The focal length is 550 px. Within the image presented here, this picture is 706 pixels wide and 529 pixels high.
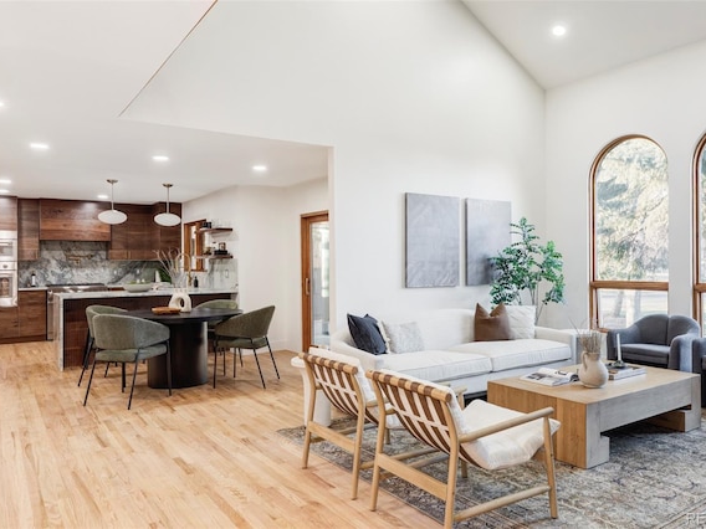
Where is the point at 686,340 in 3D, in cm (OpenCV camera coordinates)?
(294, 67, 471)

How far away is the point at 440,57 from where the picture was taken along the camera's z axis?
6.21 metres

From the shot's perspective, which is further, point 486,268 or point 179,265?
point 179,265

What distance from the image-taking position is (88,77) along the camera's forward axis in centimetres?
352

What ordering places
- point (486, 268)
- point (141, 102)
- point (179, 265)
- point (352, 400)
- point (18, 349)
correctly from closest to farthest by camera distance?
1. point (352, 400)
2. point (141, 102)
3. point (486, 268)
4. point (18, 349)
5. point (179, 265)

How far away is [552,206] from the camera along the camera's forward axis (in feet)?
23.6

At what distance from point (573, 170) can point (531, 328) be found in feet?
8.11

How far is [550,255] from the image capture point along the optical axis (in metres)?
6.49

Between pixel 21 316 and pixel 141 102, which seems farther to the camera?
pixel 21 316

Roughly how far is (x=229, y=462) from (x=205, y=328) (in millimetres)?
2647

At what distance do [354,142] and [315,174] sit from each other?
1534 millimetres

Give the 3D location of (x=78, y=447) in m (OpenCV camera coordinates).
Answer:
(-1.94, 1.30, 3.92)

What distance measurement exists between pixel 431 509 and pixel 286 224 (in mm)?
5842

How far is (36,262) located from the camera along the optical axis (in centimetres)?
984

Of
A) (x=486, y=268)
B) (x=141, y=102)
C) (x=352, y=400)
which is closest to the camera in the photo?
(x=352, y=400)

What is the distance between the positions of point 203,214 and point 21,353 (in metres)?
3.34

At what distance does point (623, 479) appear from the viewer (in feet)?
10.4

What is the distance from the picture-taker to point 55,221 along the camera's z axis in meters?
9.63

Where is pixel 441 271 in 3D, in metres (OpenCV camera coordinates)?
(1.01, 0.08, 6.14)

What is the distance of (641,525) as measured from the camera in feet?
8.62

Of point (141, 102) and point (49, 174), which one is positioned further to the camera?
point (49, 174)

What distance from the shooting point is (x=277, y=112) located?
16.8 feet

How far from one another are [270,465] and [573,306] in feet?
15.8
